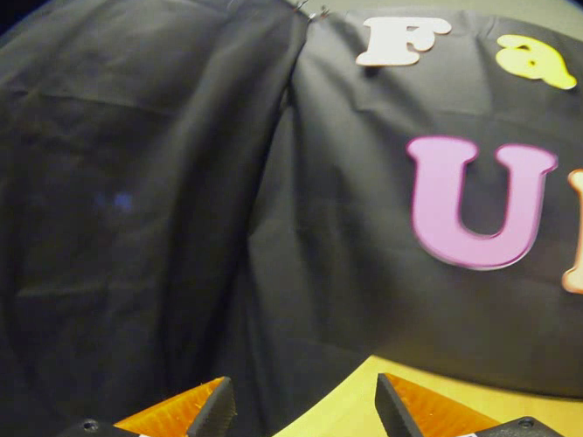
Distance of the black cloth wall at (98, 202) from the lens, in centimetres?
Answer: 43.7 cm, roughly.
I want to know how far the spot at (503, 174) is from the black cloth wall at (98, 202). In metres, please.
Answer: I'd say 0.792 m.
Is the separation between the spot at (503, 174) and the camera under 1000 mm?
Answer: yes
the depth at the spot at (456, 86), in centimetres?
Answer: Somewhere near 49.9 cm.
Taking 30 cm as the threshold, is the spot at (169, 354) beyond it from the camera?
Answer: yes
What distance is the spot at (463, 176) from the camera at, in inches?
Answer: I'd estimate 19.6 in.
